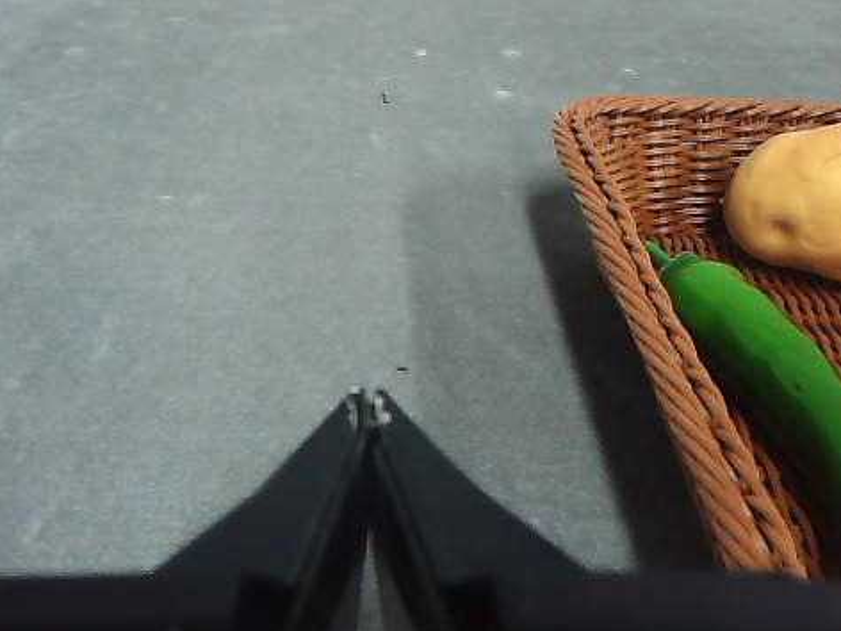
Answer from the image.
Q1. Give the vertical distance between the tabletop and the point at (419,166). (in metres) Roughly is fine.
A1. It's 0.00 meters up.

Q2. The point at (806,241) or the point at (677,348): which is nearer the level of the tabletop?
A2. It's the point at (806,241).

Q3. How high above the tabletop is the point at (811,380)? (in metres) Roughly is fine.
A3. Its height is 0.04 meters.

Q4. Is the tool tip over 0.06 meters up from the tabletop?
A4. yes

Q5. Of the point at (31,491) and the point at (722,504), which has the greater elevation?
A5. It's the point at (722,504).

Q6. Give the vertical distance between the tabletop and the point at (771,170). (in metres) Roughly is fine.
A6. Its height is 0.06 meters.

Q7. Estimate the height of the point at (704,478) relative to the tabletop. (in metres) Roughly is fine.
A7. Its height is 0.05 meters.

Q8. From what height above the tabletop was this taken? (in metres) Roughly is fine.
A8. The camera is at 0.21 meters.

